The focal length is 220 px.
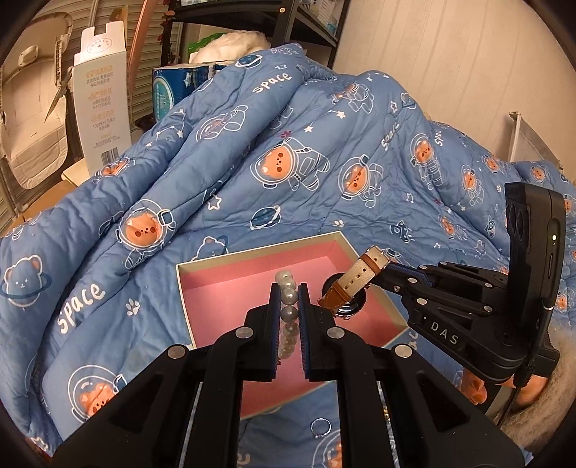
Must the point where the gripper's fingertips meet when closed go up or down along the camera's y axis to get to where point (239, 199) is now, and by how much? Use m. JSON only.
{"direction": "up", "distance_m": 0.080}

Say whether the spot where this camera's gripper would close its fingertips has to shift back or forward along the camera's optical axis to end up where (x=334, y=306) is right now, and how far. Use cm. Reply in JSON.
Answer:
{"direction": "forward", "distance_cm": 2.7}

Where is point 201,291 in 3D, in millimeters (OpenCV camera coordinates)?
(-95, 65, 225)

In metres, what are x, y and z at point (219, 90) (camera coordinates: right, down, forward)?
(-0.114, -0.239, 0.305)

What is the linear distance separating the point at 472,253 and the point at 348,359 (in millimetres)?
542

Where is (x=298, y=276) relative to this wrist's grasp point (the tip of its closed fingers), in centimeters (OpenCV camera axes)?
(1.5, 2.0, 14.1)

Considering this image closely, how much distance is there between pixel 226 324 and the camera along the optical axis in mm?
207

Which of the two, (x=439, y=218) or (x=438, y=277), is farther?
(x=439, y=218)

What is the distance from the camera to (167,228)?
0.233 m

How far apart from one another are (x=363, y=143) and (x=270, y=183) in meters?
0.172

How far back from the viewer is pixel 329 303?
161 millimetres

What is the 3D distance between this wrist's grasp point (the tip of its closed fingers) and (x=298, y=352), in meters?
0.113

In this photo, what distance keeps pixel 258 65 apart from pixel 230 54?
0.251 meters

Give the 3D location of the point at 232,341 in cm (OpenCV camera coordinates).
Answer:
(-2.0, 4.0, 7.2)

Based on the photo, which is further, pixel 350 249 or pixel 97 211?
pixel 350 249

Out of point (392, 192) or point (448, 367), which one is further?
point (392, 192)

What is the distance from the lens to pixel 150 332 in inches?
6.73

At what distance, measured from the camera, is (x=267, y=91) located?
0.288 m

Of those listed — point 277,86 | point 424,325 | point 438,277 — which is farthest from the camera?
point 277,86

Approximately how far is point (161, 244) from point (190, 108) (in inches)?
8.98

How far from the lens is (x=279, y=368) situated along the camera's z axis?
186 mm

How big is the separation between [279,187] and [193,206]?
0.122 metres

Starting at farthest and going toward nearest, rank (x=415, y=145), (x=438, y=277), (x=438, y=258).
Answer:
(x=415, y=145)
(x=438, y=258)
(x=438, y=277)

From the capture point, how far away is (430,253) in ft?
1.173

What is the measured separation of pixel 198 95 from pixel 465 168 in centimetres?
62.2

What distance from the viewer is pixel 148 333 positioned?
0.170 meters

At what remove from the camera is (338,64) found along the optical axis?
1.001 meters
